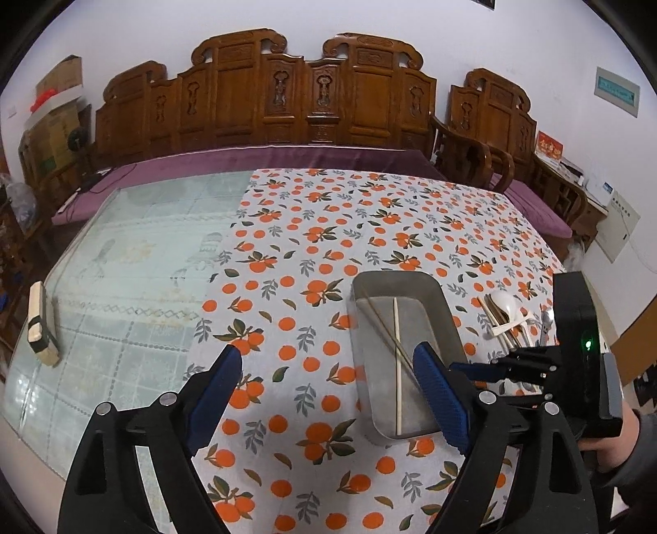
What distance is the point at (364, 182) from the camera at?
From the viewpoint of this photo, the point at (364, 182) is 0.622 m away.
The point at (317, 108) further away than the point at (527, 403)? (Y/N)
Y
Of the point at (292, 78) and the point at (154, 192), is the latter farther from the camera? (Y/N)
N
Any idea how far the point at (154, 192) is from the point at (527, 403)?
Between the point at (154, 192) and the point at (527, 403), the distance is 0.861 m.
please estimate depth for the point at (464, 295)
The camera sees the point at (464, 295) at a depth of 0.378 m.
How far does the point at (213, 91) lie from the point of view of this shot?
The distance between the lens and the point at (213, 91) is 0.949 m.
